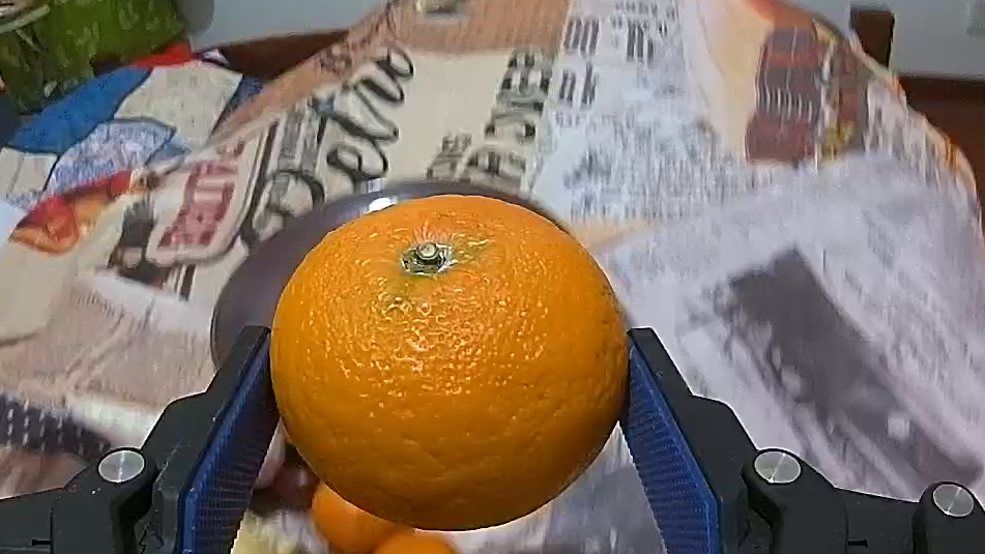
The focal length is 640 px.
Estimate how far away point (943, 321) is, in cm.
25.9
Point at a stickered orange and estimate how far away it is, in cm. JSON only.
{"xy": [447, 337], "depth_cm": 9.3}
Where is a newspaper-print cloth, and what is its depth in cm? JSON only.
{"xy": [758, 192], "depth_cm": 36.7}
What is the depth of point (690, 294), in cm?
30.5
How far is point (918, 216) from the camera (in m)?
0.322
